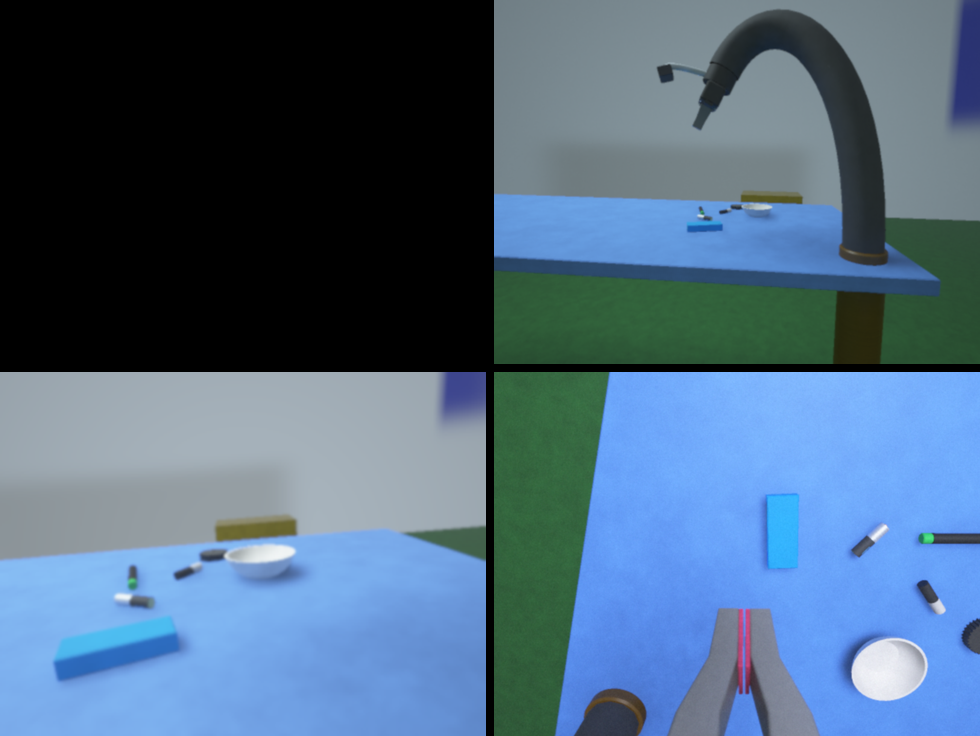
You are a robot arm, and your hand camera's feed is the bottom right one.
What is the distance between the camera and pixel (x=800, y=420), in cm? It's 33.5 centimetres away.
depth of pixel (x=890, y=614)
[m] Around 0.410 metres.
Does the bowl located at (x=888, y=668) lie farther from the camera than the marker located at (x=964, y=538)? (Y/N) Y
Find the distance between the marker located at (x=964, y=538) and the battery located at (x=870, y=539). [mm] About 114 millimetres, straight-line.
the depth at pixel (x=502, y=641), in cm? 155.3 centimetres, roughly.
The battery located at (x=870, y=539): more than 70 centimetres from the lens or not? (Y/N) N
